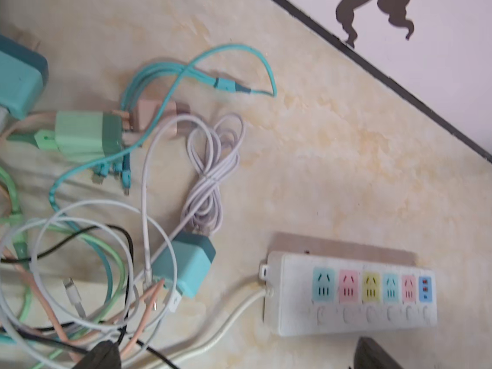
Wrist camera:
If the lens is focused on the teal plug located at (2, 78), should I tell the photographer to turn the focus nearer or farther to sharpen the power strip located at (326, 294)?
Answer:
farther
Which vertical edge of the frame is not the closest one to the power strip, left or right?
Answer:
left
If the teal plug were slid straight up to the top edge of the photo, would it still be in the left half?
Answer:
yes
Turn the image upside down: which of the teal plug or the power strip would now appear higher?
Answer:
the power strip
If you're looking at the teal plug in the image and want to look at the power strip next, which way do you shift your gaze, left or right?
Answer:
right
